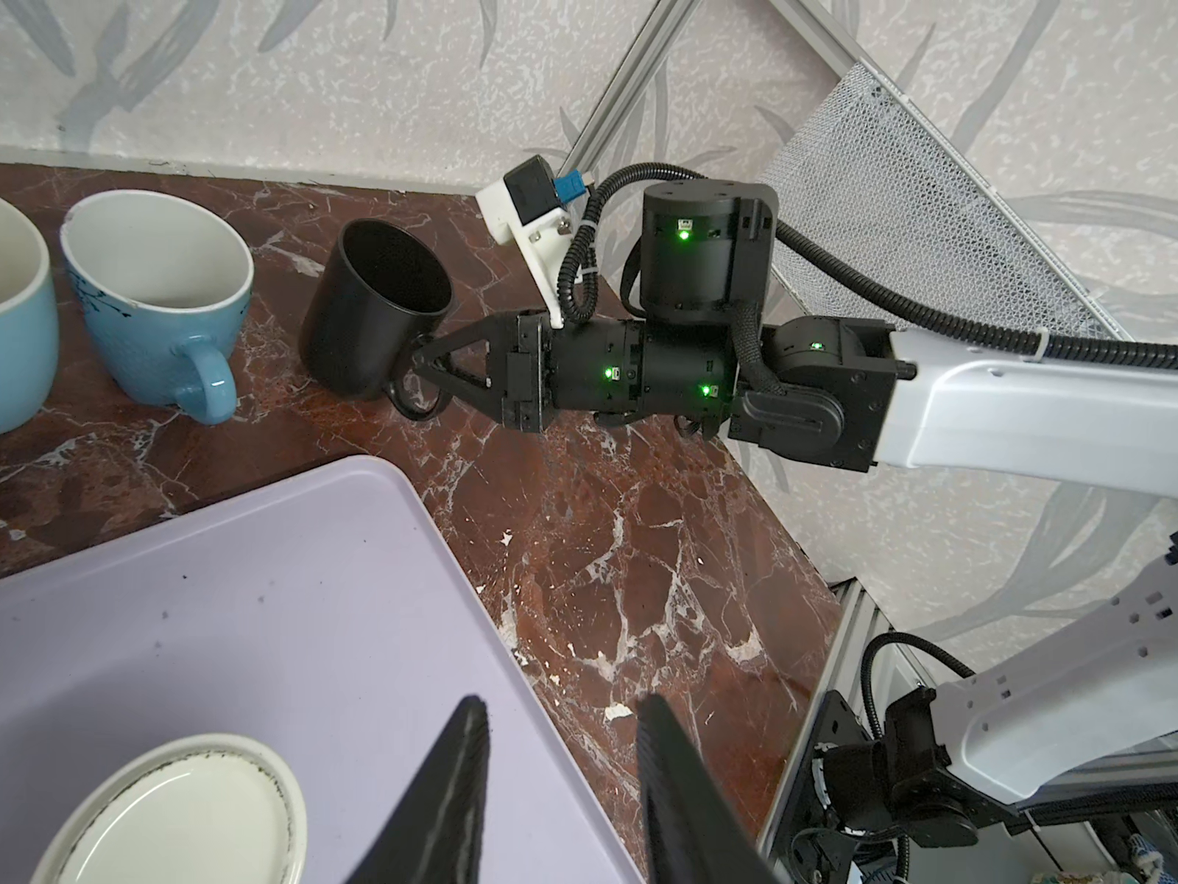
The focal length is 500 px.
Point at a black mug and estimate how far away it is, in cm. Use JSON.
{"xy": [381, 302], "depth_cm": 31.8}
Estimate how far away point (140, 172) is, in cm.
40.2
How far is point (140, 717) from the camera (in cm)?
24.7
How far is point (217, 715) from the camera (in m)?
0.263
